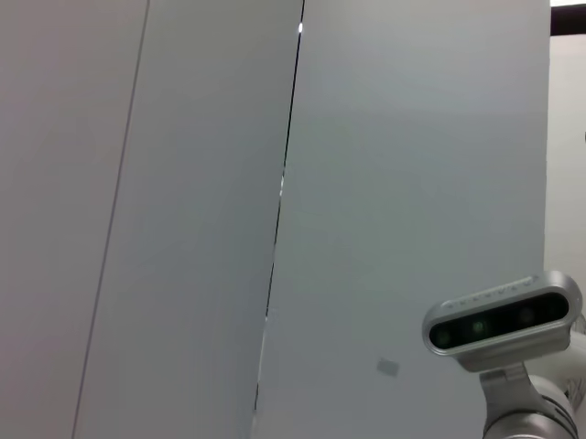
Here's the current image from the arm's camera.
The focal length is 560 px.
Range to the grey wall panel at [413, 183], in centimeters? Approximately 86.7 cm
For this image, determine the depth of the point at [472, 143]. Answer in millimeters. Approximately 846 mm
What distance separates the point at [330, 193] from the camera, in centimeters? Approximately 91.0 cm
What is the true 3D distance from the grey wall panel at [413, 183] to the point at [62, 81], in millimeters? Approximately 556 mm
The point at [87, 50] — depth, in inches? Approximately 19.4 in
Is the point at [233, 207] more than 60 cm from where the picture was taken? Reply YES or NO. YES
